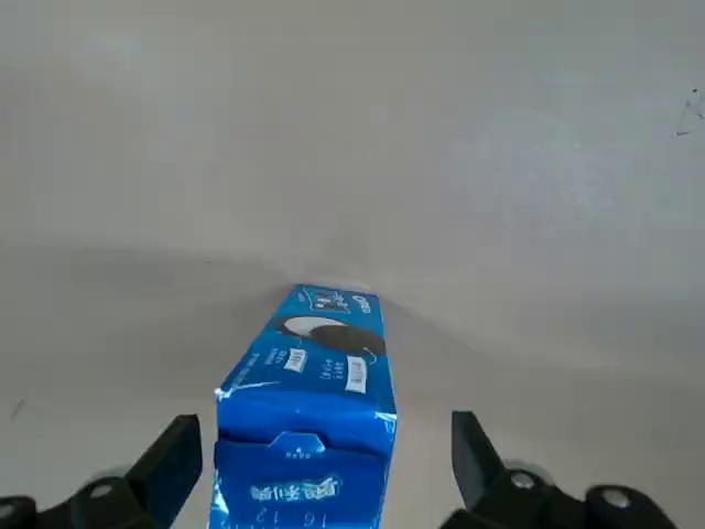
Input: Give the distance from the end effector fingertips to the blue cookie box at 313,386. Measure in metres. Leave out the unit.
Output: 0.016
